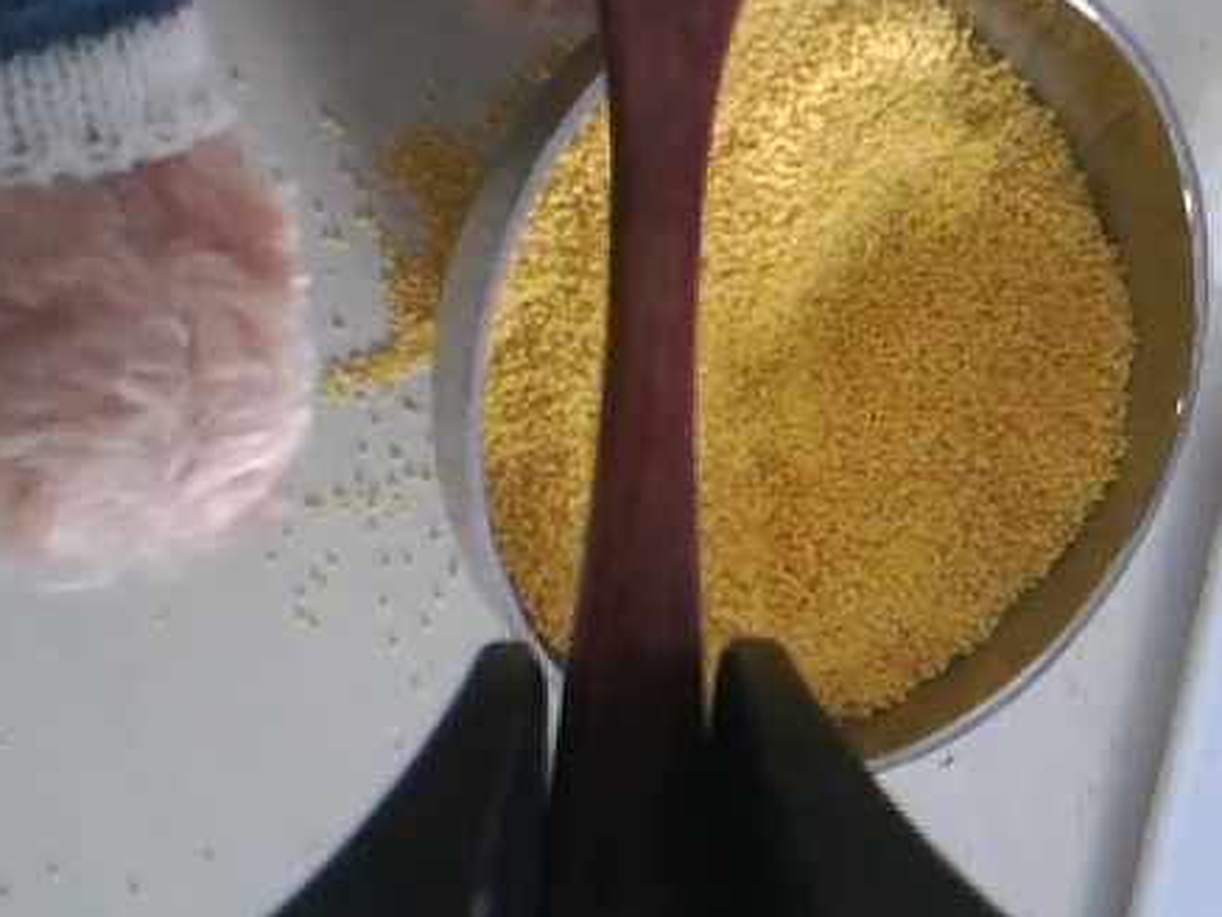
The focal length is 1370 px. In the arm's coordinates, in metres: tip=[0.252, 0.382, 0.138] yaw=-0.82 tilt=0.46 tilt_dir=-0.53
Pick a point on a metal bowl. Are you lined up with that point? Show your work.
Metal bowl: pixel (1022, 4)
Spot straight below the gripper: (275, 380)
Error right in the image ~ 0.109 m
Error up in the image ~ 0.068 m
Image right, in the arm's axes = (cos(yaw), sin(yaw)) = (cos(-0.82), sin(-0.82)) = (0.682, -0.731)
Image up, in the arm's axes = (-sin(yaw), cos(yaw)) = (0.731, 0.682)
Move = error right * image right + error up * image up = 0.109 * (0.682, -0.731) + 0.068 * (0.731, 0.682) = (0.124, -0.033) m
Target = tip + move = (0.252, 0.382) + (0.124, -0.033) = (0.376, 0.349) m
Length of the move = sqrt(0.124**2 + (-0.033)**2) = 0.128 m
Lined up (within 0.02 m)? 0.128 >= 0.02, so no
